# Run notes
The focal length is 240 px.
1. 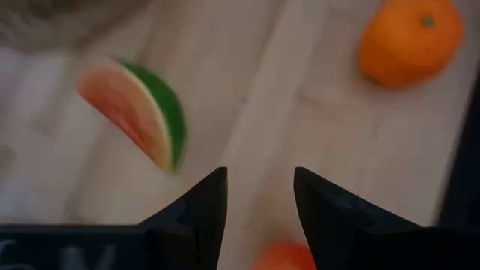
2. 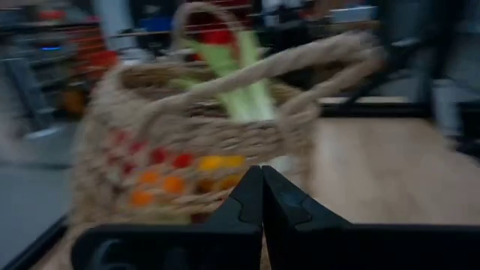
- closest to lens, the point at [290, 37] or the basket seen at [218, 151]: The basket seen at [218, 151].
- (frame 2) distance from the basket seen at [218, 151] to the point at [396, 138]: 0.540 m.
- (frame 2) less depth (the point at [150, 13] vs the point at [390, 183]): The point at [390, 183].
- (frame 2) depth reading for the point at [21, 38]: 3.244 m.
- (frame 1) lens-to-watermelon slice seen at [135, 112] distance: 0.235 m.
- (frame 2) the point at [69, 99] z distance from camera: 3.323 m.
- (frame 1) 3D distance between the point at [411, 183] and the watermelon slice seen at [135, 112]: 0.269 m.
